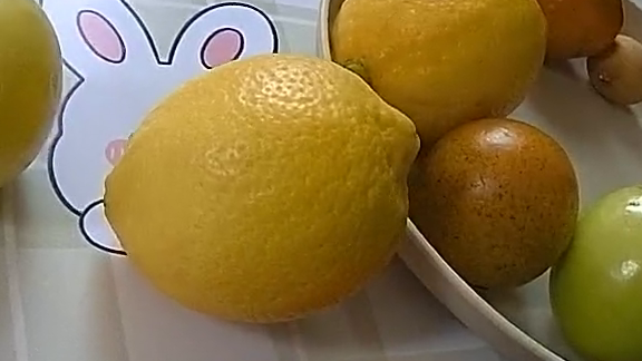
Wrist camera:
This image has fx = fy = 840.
Input: Someone faces the lens and wants the green fruit at <633, 274>. Starting from the lemon at <255, 194>, which way should they reach, their left or right?
Output: left
Input: If someone who confuses left with right were asked to point at the object on the right here, which would they point at, the lemon at <255, 194> or the green fruit at <633, 274>?
Output: the lemon
Input: If paint floods the photo upward from the bottom, does the green fruit at <633, 274> stay clear of it longer than the lemon at <255, 194>?
Output: no
